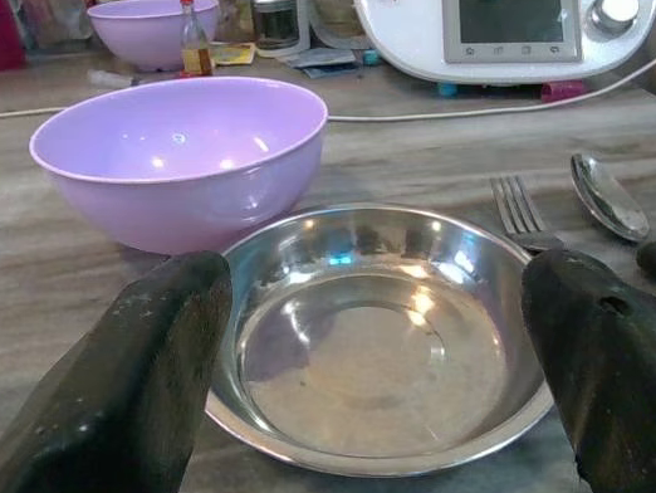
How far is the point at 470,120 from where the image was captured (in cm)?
42.1

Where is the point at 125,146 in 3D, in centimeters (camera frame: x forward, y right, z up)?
(29.1, -11.5, 5.7)

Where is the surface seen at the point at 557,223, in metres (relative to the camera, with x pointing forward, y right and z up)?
(0.281, 0.128, 0.013)

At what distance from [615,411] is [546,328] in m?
0.02

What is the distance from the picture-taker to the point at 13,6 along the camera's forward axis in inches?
24.52

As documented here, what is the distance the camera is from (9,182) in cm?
35.3

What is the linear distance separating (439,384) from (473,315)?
3.8cm

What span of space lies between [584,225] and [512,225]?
4.1cm

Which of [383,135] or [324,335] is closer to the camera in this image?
[324,335]

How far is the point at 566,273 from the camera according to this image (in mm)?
84

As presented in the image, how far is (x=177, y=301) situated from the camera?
0.07 metres

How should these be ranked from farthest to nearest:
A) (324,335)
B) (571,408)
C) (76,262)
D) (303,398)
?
(76,262), (324,335), (303,398), (571,408)

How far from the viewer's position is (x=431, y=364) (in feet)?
0.64

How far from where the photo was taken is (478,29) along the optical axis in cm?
44.9

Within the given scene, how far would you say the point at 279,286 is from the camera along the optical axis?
22.5cm

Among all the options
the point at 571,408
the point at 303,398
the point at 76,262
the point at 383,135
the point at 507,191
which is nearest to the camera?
the point at 571,408

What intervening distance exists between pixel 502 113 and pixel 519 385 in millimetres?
316

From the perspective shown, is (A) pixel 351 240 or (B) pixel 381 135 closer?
(A) pixel 351 240

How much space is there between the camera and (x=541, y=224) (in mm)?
279

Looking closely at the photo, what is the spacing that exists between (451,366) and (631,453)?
0.13m

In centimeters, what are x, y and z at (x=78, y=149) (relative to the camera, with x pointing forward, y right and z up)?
(26.6, -12.8, 5.0)

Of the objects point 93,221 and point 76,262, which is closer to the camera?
point 93,221

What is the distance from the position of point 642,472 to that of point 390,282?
0.17 meters
